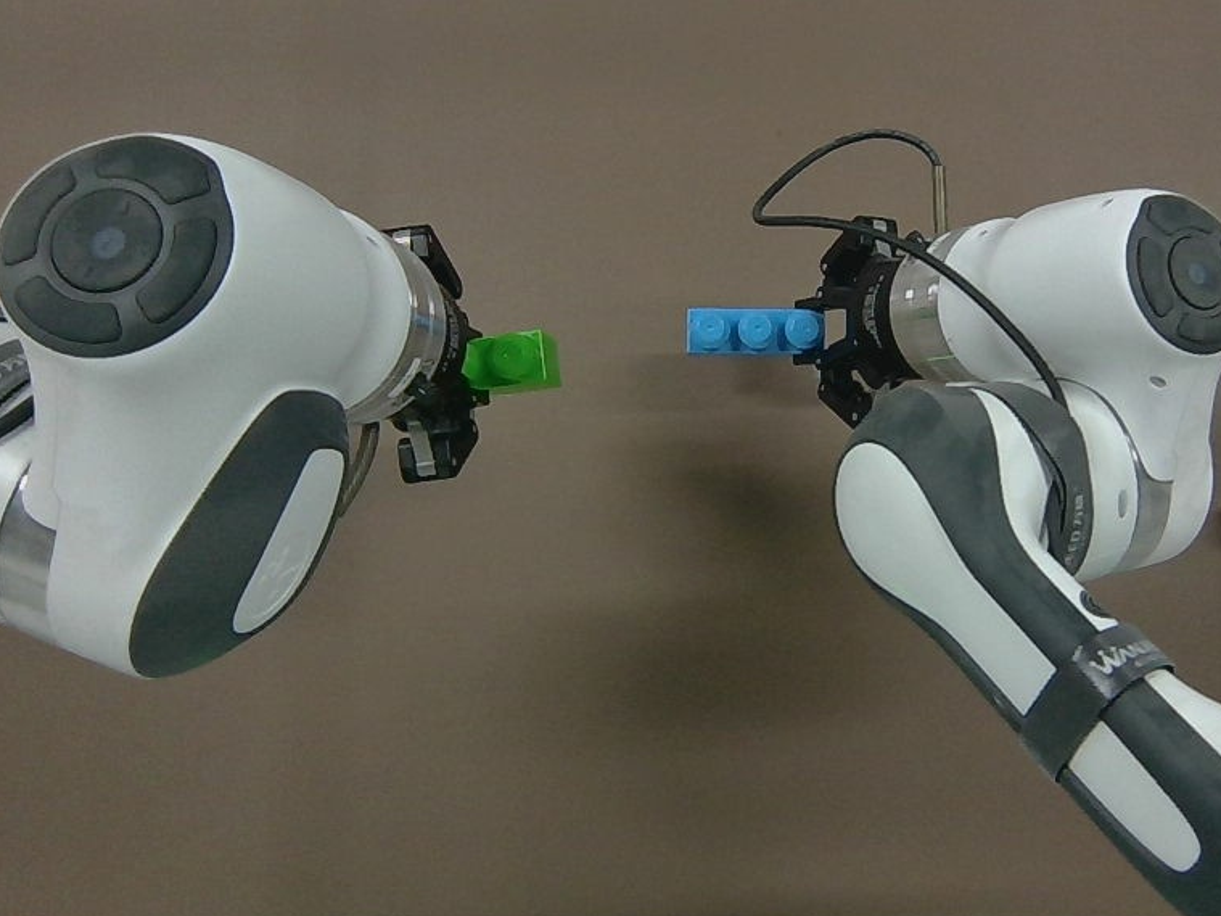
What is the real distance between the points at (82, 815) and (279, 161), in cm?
51.1
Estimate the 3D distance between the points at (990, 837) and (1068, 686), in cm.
48.0
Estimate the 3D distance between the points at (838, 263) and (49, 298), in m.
0.486
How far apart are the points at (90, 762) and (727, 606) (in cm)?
48.5
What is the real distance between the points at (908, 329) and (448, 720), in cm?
49.0
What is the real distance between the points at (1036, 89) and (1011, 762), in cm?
52.2
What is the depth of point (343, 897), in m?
0.813
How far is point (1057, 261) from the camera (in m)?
0.480
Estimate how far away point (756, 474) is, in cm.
84.8
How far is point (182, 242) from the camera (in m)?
0.316
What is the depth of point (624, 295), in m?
0.866
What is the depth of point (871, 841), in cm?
81.7
